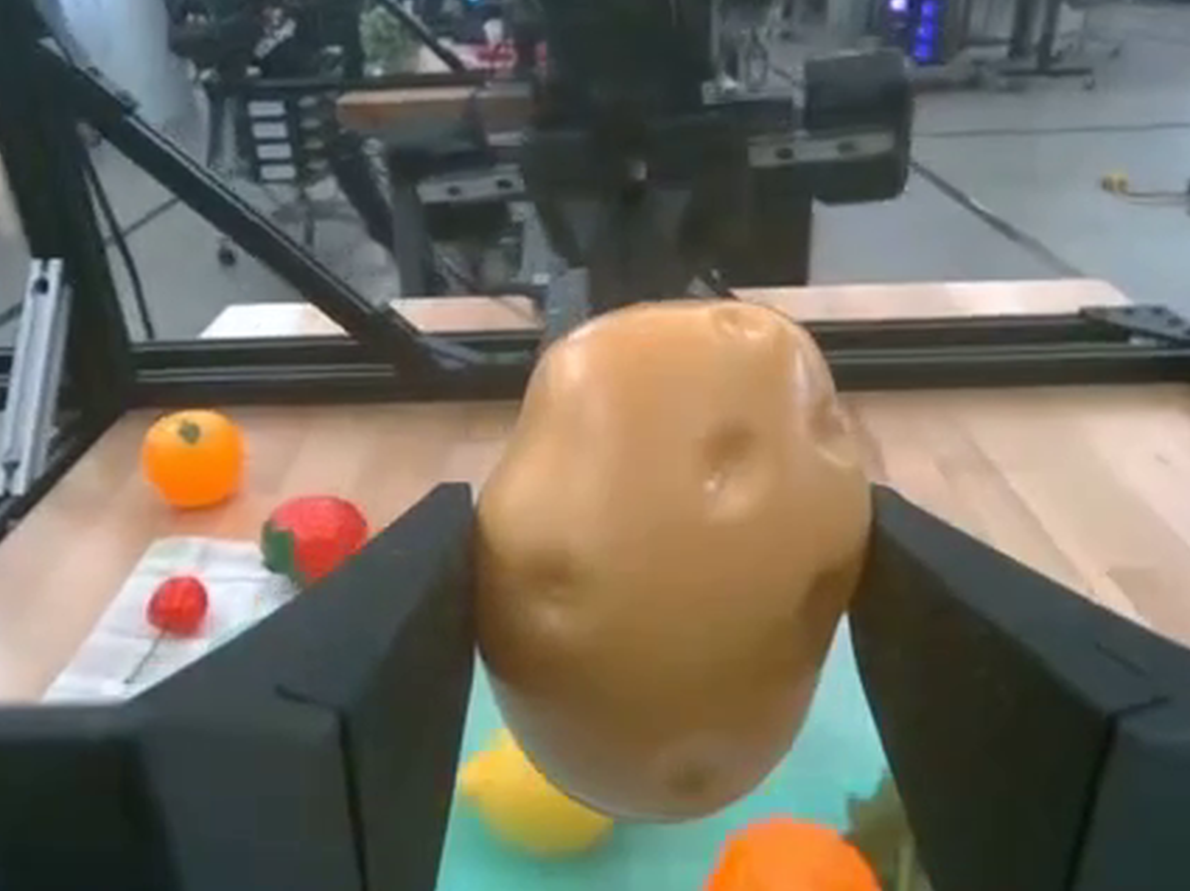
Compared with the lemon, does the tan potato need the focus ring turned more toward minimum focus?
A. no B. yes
B.
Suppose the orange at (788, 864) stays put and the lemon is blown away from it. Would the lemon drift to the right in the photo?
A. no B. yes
A.
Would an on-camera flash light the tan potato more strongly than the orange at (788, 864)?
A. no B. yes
B.
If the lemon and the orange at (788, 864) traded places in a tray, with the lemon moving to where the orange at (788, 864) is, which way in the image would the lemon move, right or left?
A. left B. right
B.
